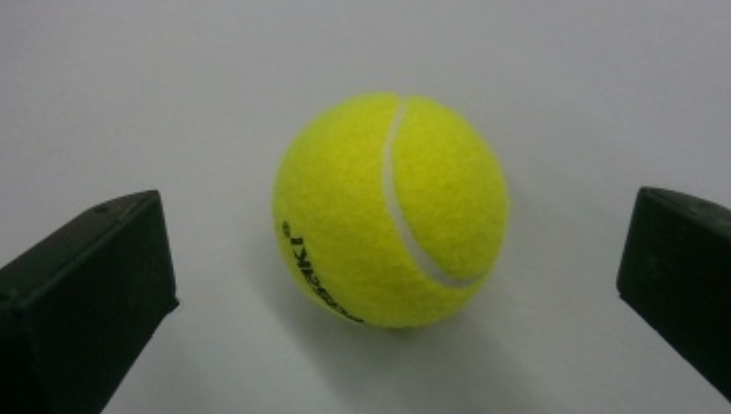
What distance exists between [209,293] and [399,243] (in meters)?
0.087

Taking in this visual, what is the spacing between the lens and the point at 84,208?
182mm

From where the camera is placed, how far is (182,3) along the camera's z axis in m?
0.249

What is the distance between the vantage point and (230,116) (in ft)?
0.665

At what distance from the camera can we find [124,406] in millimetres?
141

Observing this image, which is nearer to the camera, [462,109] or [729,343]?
[729,343]

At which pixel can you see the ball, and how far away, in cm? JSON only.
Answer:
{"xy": [391, 210], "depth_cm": 10.3}

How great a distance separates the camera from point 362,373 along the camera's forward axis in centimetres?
14.2

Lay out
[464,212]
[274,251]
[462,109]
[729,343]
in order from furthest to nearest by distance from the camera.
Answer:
[462,109], [274,251], [464,212], [729,343]

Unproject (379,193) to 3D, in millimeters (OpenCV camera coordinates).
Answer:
(3, -3, 103)

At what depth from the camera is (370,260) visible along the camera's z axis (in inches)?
4.09

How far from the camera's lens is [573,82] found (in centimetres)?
20.1

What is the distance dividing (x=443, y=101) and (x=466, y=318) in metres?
0.097

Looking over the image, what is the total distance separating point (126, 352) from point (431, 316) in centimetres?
7.1

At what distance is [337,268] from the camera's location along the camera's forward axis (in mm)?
107

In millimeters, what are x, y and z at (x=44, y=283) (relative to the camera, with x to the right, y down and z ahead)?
(-42, 10, 59)

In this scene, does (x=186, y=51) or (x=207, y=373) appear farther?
(x=186, y=51)

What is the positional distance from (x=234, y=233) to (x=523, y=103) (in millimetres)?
132
